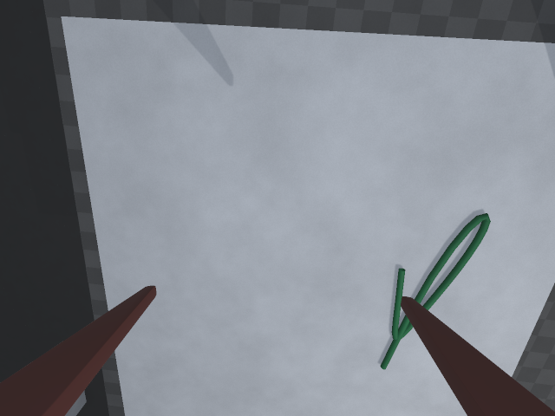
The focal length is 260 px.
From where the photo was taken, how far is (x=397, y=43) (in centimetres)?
16.3

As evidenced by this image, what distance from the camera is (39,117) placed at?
43.80 inches

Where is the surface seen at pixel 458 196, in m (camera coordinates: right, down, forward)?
(0.130, -0.008, 0.189)

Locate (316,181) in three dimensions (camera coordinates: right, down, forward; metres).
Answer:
(0.029, -0.019, 0.192)

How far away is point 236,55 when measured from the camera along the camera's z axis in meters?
0.17

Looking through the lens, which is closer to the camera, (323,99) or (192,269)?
(323,99)

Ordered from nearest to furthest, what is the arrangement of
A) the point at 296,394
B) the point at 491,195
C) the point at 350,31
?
1. the point at 350,31
2. the point at 491,195
3. the point at 296,394

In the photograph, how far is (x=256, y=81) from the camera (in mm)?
175

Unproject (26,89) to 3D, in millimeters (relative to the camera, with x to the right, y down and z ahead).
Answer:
(-1032, -487, 1081)

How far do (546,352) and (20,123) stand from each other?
1679mm

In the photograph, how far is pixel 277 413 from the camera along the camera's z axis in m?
0.27

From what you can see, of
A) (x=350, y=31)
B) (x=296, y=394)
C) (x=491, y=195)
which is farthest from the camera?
(x=296, y=394)

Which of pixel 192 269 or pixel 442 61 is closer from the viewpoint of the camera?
pixel 442 61

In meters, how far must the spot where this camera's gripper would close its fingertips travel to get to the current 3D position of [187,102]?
0.15

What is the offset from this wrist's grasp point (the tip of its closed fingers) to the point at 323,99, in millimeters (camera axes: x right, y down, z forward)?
(31, -107, 71)

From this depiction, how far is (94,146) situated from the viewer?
0.20m

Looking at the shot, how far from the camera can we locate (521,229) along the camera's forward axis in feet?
0.63

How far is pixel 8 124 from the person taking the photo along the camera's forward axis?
1130 millimetres

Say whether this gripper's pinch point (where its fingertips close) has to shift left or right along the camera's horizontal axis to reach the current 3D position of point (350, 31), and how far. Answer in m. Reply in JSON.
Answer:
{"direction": "right", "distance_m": 0.046}

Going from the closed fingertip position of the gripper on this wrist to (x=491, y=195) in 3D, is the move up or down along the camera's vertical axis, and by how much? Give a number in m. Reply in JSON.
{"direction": "up", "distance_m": 0.043}

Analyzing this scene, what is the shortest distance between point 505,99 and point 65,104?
0.30m

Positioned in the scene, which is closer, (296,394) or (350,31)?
(350,31)

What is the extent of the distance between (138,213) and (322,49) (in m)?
0.18

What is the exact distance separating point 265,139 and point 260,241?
0.08 metres

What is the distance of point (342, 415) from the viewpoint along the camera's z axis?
26.3cm

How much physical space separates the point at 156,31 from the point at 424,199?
21.5 centimetres

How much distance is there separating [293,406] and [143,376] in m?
0.15
